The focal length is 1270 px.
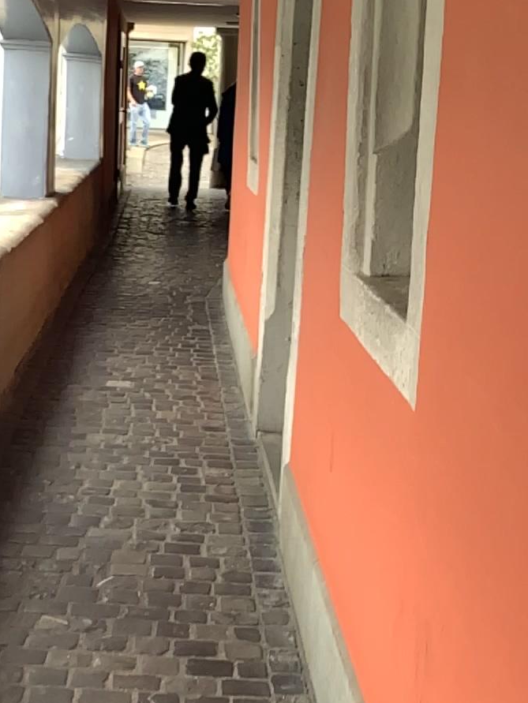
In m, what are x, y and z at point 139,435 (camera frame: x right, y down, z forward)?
(-0.48, 0.32, 4.86)

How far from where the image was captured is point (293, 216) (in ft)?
14.9

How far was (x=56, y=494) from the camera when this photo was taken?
412 centimetres

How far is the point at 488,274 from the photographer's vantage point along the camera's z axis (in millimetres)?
1557

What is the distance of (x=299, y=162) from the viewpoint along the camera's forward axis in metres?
4.40

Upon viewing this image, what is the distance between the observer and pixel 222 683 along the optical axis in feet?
9.52

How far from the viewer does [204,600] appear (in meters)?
3.36

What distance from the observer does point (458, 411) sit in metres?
1.68

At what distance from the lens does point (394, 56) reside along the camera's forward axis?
2.52 meters

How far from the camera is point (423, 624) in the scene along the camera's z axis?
1.84 metres
